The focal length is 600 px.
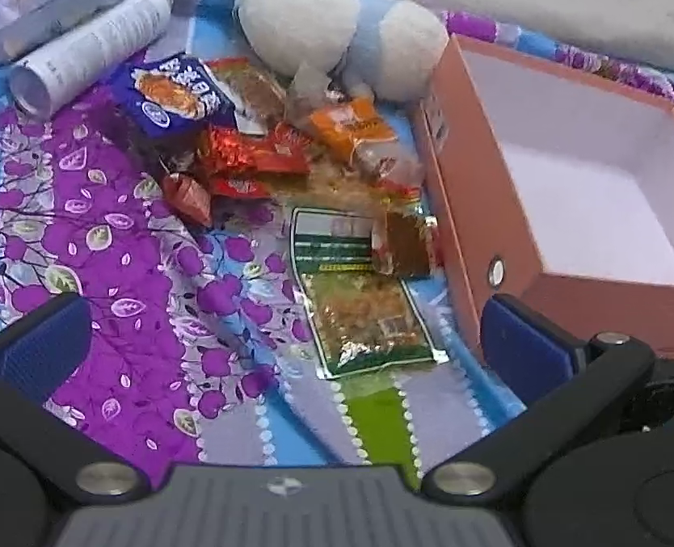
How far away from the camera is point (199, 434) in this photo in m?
0.372

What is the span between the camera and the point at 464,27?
0.745 metres

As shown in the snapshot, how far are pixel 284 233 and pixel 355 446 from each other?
0.192 m

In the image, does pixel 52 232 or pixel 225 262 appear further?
pixel 225 262

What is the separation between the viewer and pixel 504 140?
0.688 metres

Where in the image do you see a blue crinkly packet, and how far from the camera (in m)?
(172, 100), 0.483 m

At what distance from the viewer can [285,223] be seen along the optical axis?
0.507m

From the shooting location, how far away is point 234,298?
444mm

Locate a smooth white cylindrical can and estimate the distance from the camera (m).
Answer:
(95, 52), 0.504 m

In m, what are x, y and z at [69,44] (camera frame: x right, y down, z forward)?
(-0.244, -0.202, 0.482)

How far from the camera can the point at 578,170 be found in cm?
70.2

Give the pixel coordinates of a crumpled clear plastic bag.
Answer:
[6, 7]

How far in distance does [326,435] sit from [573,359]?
0.309m

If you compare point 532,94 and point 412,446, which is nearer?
point 412,446

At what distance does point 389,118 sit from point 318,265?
0.755 feet

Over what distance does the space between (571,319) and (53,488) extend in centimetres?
43.0

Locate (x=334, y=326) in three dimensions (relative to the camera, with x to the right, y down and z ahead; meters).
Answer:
(-0.002, 0.040, 0.457)

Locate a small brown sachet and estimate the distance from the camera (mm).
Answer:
[402, 241], 512 mm

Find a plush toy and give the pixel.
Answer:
(338, 31)

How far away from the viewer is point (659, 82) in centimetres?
85.5

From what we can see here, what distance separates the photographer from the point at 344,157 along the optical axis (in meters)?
0.545

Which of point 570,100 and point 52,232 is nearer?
point 52,232
